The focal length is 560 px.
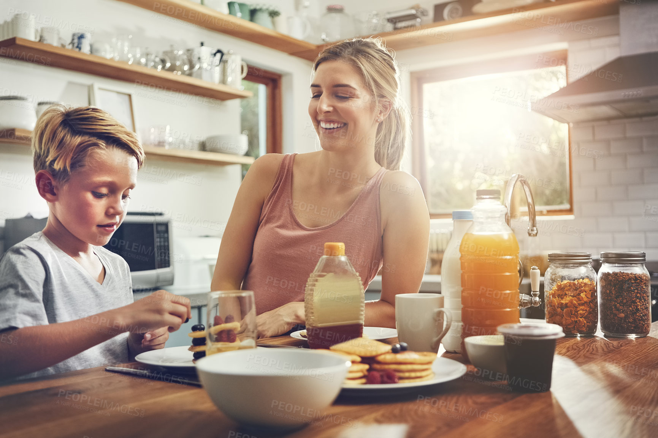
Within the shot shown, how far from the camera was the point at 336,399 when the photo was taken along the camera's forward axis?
70 centimetres

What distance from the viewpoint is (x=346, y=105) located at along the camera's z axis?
154 centimetres

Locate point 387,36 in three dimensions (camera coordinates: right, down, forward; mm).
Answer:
(408, -1274, 3924)

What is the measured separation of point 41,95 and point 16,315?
218 centimetres

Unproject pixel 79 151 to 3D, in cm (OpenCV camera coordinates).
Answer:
(-55, -15, 125)

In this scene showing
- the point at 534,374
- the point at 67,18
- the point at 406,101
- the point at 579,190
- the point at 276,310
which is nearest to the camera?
the point at 534,374

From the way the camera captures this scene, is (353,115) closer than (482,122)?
Yes

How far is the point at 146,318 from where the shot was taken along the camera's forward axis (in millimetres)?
880

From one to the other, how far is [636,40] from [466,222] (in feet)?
9.53

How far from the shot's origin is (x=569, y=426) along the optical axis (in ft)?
1.97

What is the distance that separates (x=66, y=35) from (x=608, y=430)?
3.01 metres

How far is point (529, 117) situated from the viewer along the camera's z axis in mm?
3809

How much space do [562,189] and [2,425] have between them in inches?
144

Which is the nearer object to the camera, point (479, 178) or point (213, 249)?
point (213, 249)

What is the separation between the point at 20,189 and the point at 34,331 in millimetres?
2038

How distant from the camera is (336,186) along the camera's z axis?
1.64 meters

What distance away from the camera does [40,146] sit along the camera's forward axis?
130 centimetres

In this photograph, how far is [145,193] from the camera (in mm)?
3215

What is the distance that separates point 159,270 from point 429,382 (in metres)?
2.29

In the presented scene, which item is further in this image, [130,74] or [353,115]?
[130,74]

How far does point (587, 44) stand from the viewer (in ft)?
11.6

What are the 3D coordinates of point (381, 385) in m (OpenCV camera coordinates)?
(0.07, 0.21, 0.70)

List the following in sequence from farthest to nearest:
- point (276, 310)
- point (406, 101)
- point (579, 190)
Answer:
point (406, 101) → point (579, 190) → point (276, 310)
